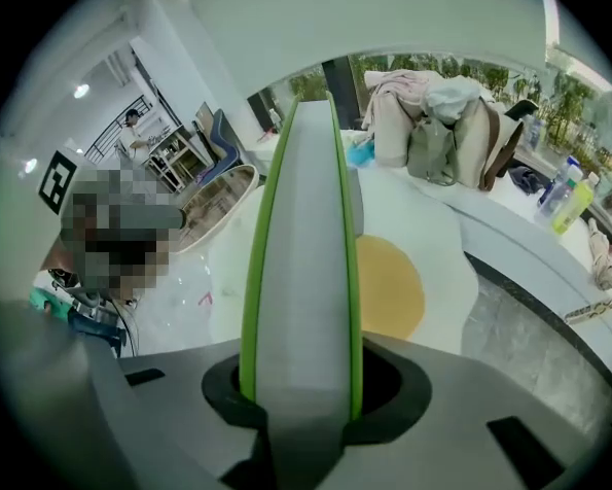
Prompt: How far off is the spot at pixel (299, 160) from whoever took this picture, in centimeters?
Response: ~8.3cm

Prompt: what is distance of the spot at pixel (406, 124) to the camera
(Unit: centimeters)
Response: ~36.9cm

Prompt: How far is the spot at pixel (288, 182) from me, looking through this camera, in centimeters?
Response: ~7.6cm

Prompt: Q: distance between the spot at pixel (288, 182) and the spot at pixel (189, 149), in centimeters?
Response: ~281.1cm

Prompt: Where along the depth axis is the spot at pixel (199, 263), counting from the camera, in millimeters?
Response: ~597mm

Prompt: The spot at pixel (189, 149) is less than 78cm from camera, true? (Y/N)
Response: N

